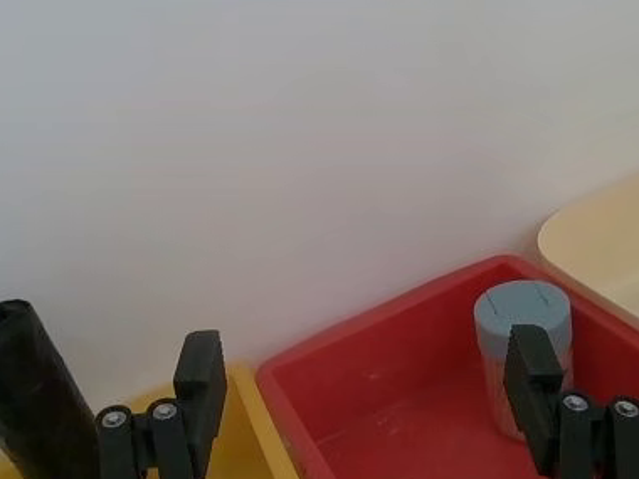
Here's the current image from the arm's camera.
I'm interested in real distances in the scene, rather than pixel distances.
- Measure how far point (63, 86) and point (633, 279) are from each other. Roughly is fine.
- That's roughly 39 centimetres.
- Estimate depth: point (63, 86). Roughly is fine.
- About 31 centimetres.
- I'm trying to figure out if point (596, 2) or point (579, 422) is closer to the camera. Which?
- It looks like point (579, 422) is nearer.
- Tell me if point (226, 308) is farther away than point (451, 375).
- no
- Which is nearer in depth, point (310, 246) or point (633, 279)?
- The nearer one is point (310, 246).
